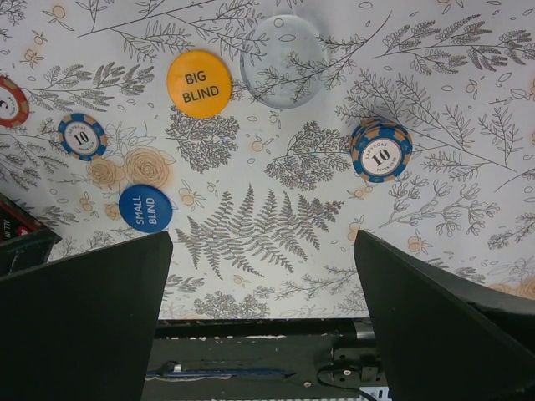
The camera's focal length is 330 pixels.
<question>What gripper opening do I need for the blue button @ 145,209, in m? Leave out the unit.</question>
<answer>0.048</answer>
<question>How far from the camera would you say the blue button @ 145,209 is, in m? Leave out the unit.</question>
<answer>0.297</answer>
